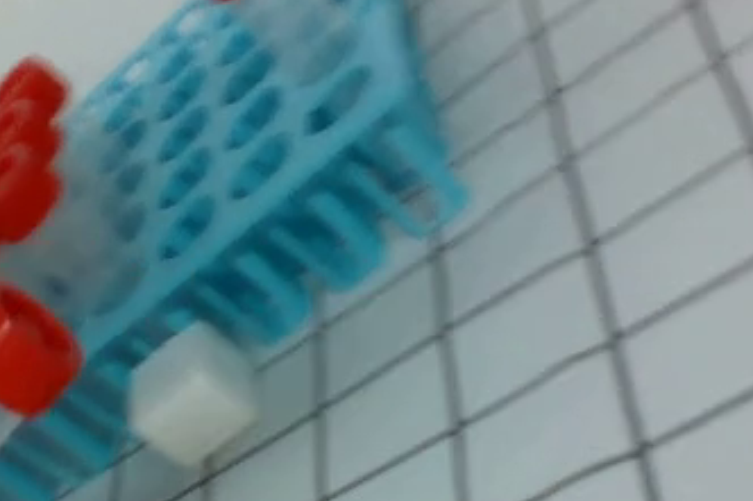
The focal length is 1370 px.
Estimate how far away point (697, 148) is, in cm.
36.6
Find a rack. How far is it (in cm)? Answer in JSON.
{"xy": [246, 180], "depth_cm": 43.9}
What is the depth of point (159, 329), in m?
0.449
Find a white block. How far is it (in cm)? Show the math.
Position in the image: (196, 393)
Opposite edges: (140, 440), (243, 355)
Size in pixels = sqrt((243 - 140)^2 + (440 - 355)^2) = 134 px
Physical size ≈ 4.5 cm
Distance = focal length * physical size / size in pixels = 1370 * 4.5 / 134 = 46.0 cm
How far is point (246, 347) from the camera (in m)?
0.465
